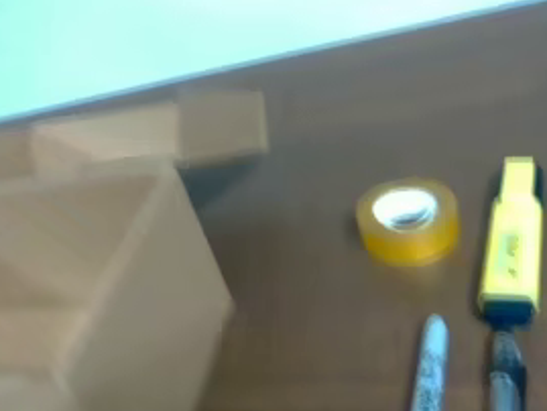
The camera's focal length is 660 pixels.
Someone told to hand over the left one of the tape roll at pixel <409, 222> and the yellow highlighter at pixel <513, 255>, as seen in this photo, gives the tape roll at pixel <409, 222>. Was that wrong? No
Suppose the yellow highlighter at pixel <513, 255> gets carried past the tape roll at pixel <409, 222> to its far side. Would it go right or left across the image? Left
